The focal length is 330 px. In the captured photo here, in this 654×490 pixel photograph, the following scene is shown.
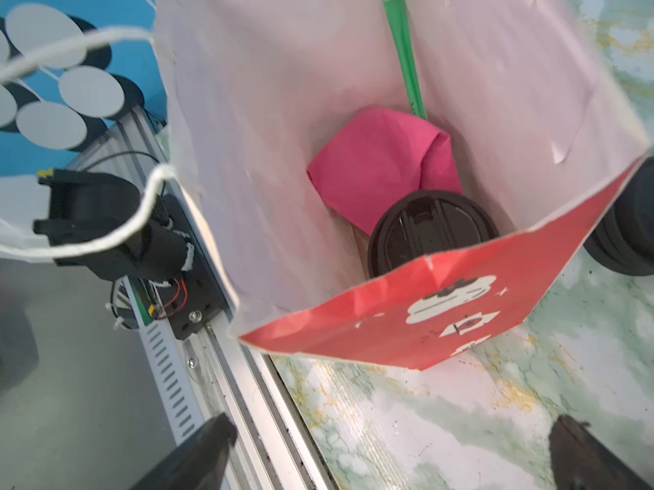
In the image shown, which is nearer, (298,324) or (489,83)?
(298,324)

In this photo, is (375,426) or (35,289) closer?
(375,426)

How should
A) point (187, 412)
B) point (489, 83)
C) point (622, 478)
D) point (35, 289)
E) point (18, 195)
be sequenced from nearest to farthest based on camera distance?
point (622, 478)
point (489, 83)
point (18, 195)
point (187, 412)
point (35, 289)

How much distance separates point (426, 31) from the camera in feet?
0.680

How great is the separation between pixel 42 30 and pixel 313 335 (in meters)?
0.644

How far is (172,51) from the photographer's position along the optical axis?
0.166 metres

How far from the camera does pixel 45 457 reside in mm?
470

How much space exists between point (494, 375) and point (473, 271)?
248mm

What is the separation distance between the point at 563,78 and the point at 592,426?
0.923 feet

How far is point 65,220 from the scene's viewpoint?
344 mm

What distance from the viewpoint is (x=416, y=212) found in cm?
21.1

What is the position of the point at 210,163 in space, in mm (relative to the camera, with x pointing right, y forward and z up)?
(-46, 148, 32)

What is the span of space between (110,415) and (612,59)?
70.1cm

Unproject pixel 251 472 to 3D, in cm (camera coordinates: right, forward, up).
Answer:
(-7.3, 35.4, -21.7)

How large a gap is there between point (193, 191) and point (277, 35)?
0.531ft

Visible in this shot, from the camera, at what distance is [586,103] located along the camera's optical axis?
3.29 inches

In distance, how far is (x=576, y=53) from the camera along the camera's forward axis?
0.082 m

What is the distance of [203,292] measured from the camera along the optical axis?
44.1 cm

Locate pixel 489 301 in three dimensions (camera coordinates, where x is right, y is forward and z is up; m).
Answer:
(0.072, 0.135, -0.023)

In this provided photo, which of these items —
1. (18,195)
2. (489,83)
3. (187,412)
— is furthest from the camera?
(187,412)

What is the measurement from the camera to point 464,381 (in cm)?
29.1

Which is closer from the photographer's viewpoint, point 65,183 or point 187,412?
point 65,183

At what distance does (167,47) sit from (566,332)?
34.2 cm
